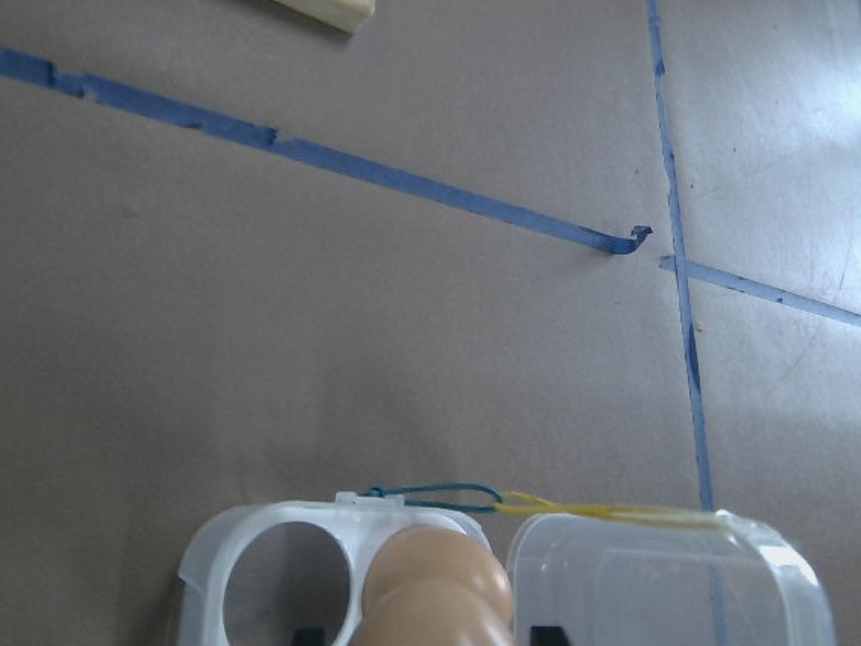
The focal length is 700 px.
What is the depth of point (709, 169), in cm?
46.6
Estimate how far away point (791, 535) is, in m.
0.42
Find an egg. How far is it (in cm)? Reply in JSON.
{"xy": [417, 554], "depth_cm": 21.7}
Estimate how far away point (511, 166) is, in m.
0.35
